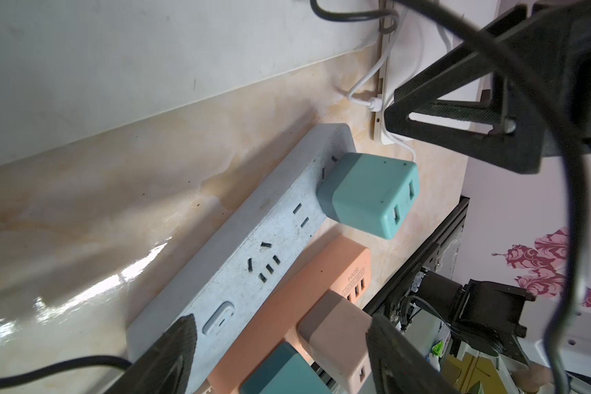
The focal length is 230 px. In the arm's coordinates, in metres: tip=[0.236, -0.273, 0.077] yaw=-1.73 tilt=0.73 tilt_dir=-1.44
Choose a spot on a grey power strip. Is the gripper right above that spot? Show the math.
Grey power strip: at (250, 247)
Going straight down, the gripper lands at: (232, 286)
Gap right in the image ≈ 0.011 m
Gap up in the image ≈ 0.018 m
Image right, in the arm's axes = (cos(yaw), sin(yaw)) = (cos(-1.73), sin(-1.73)) = (-0.159, -0.987)
Image up, in the arm's axes = (-sin(yaw), cos(yaw)) = (0.987, -0.159)
Move = gap right · image right + gap up · image up = 0.011 · (-0.159, -0.987) + 0.018 · (0.987, -0.159) = (0.016, -0.014) m
Target = tip + move = (0.236, -0.273) + (0.016, -0.014) = (0.252, -0.287) m
Distance to move = √(0.016² + (-0.014)²) = 0.021 m
Lined up (within 0.02 m)? 0.021 ≥ 0.02, so no
